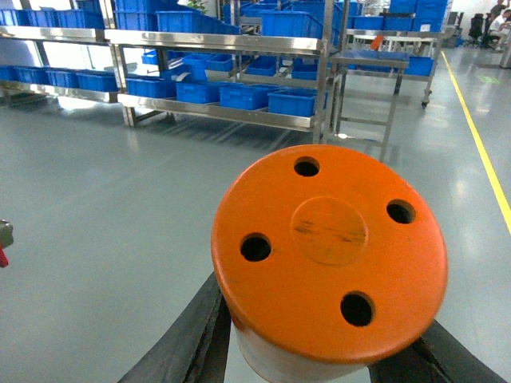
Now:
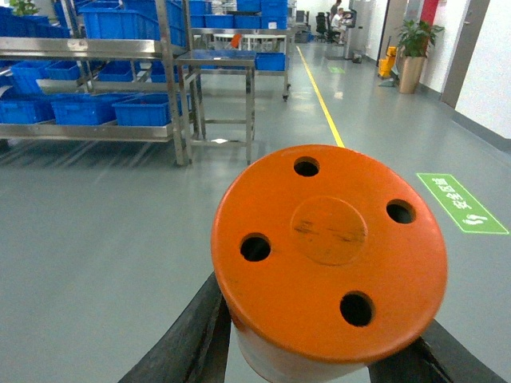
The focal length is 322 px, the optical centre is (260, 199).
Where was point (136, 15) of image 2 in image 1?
[306, 16]
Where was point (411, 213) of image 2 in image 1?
on the gripper
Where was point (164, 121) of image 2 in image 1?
[309, 113]
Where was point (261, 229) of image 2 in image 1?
moved
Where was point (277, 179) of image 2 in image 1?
moved
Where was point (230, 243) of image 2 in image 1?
moved
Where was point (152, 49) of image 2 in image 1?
[314, 47]
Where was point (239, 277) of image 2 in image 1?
moved
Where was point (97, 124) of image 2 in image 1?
[251, 109]
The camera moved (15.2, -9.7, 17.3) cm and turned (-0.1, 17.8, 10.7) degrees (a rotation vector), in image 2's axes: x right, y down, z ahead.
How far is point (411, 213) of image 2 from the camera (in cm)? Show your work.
In image 1: it moves with the camera, so can't triangulate
Depth ≈ 6.6 cm
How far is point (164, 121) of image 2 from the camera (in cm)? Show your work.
In image 1: (309, 113)
Lens distortion: small
Without the rotation = (309, 113) rotated by (0.1, -17.8, -10.7) degrees = (192, 113)
Shift in x = 192 - 164 = 28 px
Pixels from centre = 192 - 260 = -68 px
Depth = (focal length × move right - pixels from centre × move ahead) / shift = (322 × 15.2 - (-68) × 17.3) / 28 = (4894.4 - (-1176.4)) / 28 = 6070.8 / 28 = 216.8 cm
